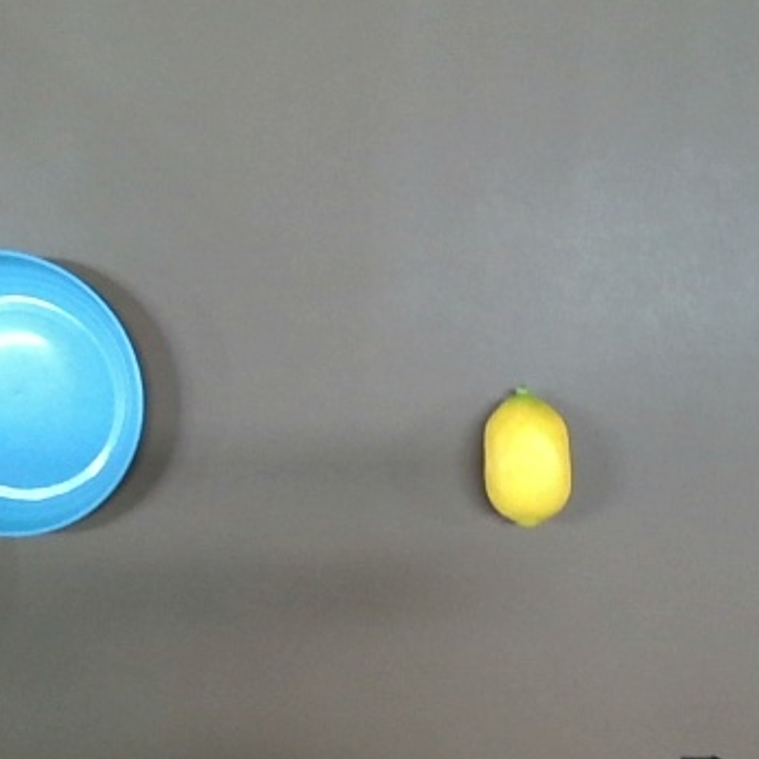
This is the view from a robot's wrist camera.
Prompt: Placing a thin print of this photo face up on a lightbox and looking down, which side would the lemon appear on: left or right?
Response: Right

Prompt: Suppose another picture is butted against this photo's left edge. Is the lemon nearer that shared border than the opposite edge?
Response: No

